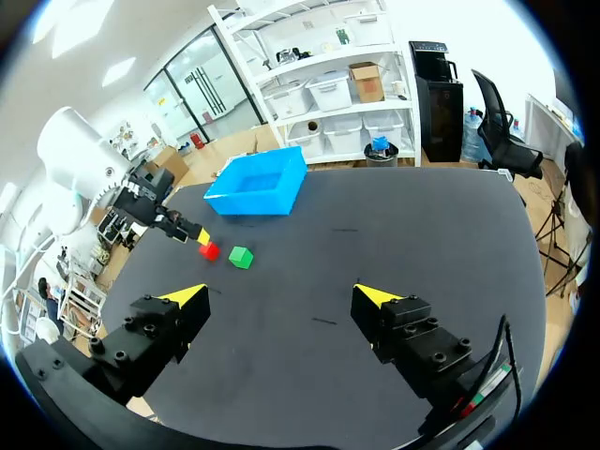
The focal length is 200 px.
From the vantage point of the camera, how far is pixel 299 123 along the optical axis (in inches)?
64.40

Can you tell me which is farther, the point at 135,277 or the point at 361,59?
the point at 361,59

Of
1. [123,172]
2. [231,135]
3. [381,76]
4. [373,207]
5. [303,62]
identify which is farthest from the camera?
[231,135]

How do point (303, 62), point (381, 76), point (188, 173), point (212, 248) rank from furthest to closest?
1. point (188, 173)
2. point (381, 76)
3. point (303, 62)
4. point (212, 248)

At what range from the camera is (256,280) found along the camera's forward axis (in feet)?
1.100

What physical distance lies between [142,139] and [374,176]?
5098 mm

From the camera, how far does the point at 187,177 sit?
289.0 centimetres

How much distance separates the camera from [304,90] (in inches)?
47.85

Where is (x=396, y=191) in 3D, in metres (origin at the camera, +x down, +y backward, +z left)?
(-0.054, -0.347, -0.210)

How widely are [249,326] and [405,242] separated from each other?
28.0 centimetres

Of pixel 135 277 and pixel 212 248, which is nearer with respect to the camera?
pixel 212 248

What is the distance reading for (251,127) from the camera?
3.543 meters

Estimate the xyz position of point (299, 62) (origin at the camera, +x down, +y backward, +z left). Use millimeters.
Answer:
(-1073, -1042, -72)

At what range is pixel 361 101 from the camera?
3.724ft

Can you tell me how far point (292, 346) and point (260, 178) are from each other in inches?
17.48

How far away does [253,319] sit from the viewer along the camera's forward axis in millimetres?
285

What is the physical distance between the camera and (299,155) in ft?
1.468

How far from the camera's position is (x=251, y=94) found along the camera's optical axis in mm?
3015

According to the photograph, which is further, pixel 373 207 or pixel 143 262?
pixel 143 262

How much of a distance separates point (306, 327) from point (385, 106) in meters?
1.372

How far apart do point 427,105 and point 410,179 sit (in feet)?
4.264

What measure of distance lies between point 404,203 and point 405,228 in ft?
0.186

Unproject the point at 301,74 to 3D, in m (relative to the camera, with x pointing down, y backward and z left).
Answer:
(-1.338, -1.477, -0.115)
